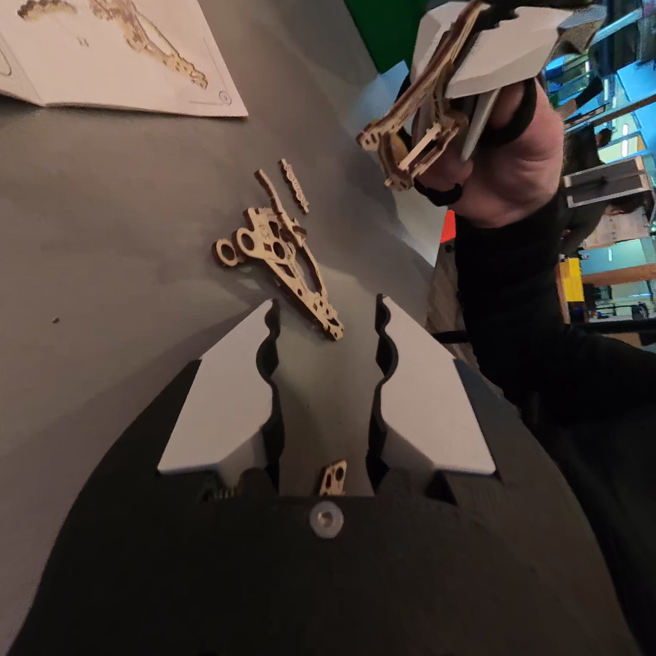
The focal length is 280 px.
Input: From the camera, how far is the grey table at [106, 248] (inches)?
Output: Estimated at 4.0 in.
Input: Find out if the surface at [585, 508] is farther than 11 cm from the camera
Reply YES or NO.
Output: YES.
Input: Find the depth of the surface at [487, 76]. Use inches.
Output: 4.4 in.
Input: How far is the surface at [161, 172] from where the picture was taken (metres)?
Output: I'd say 0.117 m.
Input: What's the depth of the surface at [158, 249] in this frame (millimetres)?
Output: 114 mm from the camera.
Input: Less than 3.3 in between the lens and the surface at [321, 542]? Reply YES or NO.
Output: YES.
